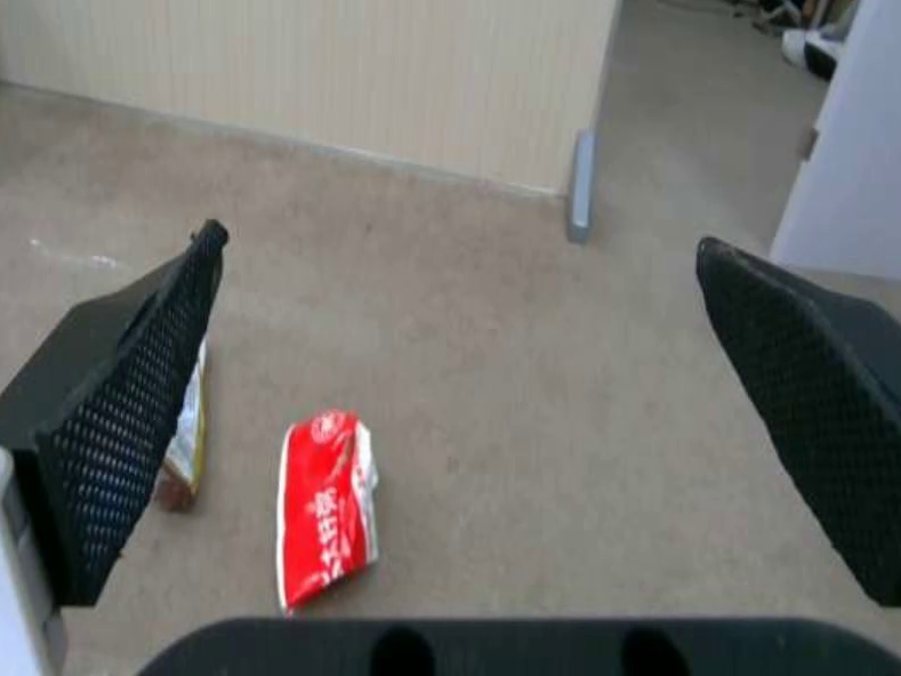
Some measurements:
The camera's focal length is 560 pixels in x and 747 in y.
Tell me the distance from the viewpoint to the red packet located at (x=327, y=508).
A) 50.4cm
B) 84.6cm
A
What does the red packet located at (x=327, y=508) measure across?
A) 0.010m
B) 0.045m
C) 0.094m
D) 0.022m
C
